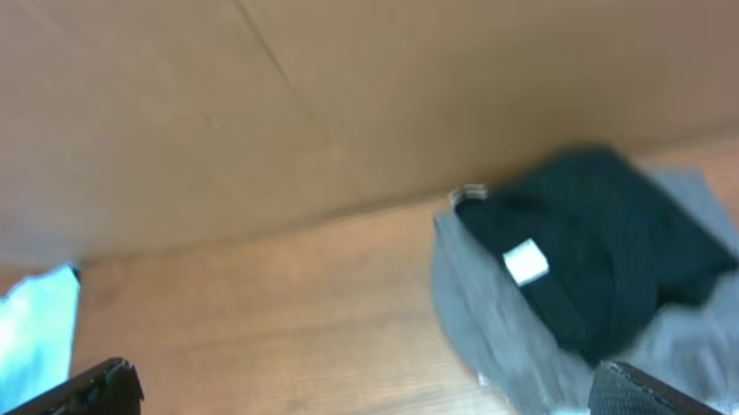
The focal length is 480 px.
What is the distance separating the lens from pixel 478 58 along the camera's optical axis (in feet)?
1.573

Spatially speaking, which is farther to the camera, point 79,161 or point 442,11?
point 79,161

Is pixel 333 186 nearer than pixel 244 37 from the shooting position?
No

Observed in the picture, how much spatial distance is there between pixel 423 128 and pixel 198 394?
0.450 m

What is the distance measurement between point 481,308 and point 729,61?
36.9 cm

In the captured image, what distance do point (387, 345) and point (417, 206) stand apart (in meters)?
0.199

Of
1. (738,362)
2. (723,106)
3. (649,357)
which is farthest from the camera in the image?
(723,106)

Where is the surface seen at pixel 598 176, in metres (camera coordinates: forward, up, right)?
(0.489, 0.032, 0.232)

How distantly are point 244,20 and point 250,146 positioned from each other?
0.175m

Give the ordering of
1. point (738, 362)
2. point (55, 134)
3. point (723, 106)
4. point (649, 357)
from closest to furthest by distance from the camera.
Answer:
point (738, 362)
point (649, 357)
point (55, 134)
point (723, 106)

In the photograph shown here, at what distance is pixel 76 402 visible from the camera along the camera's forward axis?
7.4 cm

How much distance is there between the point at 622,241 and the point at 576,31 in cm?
20.2

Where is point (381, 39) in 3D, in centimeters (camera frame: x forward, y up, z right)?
(45.2, 15.7, 1.1)

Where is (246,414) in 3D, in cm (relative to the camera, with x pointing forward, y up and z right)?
(59.7, -25.8, -15.4)

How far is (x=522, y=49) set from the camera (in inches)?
18.68

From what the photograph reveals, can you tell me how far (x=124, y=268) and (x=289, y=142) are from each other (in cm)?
42.2

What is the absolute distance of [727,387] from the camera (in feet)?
1.289

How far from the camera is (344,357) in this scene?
0.597m

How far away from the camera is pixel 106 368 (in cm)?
8.4

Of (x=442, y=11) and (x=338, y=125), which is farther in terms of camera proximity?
(x=338, y=125)

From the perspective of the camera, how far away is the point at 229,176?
0.614 m

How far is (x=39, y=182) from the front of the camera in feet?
1.971

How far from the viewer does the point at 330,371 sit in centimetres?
59.4
